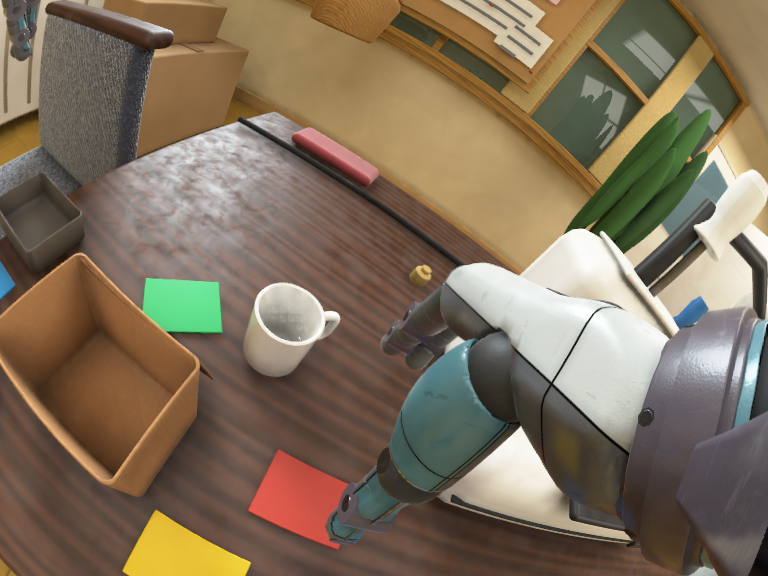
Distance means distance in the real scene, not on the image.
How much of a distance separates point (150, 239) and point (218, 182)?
198mm

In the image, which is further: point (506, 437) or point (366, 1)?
point (366, 1)

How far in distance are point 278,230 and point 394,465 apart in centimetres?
49.3

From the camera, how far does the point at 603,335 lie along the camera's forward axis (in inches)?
2.56

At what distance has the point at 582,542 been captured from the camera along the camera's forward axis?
1.329ft

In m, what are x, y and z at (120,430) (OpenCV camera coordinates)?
(-0.263, 0.142, 0.225)

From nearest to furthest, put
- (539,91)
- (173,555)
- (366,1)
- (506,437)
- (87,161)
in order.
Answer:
(506,437), (173,555), (87,161), (366,1), (539,91)

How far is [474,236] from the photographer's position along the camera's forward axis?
104.57 inches

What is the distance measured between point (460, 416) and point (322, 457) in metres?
0.303

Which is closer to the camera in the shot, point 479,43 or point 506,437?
point 506,437

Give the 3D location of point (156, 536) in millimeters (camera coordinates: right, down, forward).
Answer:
(-209, 229, 181)

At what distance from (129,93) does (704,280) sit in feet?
11.800

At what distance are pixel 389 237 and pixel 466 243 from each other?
301mm

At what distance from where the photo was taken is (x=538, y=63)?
157.4 centimetres

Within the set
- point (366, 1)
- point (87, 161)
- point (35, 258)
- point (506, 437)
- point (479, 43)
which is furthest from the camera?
point (479, 43)

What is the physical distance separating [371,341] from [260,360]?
19.1cm

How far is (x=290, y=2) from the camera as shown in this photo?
5.998 feet

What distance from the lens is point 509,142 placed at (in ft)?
7.126

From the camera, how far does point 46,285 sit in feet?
0.530

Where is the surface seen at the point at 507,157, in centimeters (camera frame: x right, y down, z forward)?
(95.9, -101.3, 224.5)

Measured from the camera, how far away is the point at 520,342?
0.086 meters

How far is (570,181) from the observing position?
2.193 meters

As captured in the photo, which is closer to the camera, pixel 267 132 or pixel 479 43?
pixel 267 132
